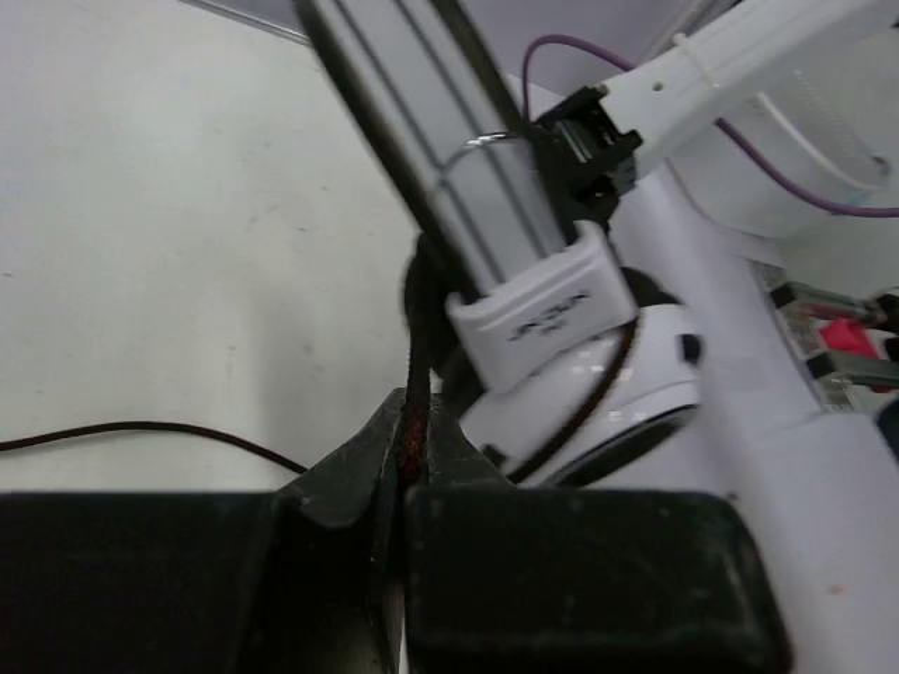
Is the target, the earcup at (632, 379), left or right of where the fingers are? right
